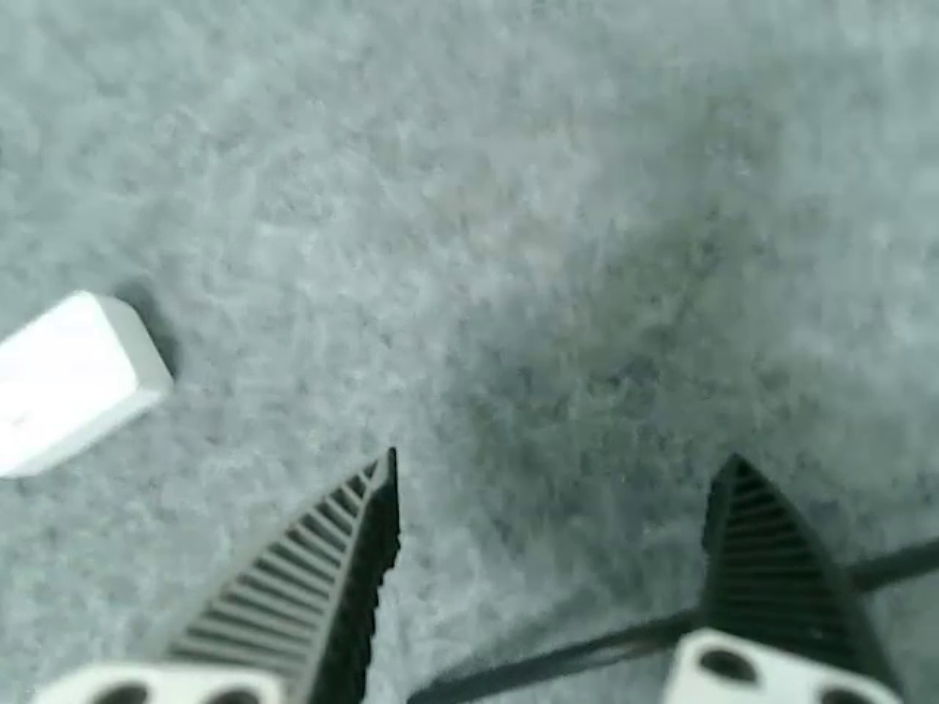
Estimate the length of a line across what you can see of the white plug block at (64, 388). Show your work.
True size ≈ 3.4 cm
Edges: (26, 326), (96, 440)
Apparent size = √((96 − 26)² + (440 − 326)²) = 134 px
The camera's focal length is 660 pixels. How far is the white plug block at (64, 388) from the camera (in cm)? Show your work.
Depth = focal length × true size ÷ apparent size = 660 × 3.4 ÷ 134 = 16.7 cm
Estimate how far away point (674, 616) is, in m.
0.14
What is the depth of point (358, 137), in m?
0.19
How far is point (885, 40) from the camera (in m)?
0.16
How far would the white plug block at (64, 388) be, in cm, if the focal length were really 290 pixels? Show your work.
Depth = focal length × true size ÷ apparent size = 290 × 3.4 ÷ 134 = 7.4 cm
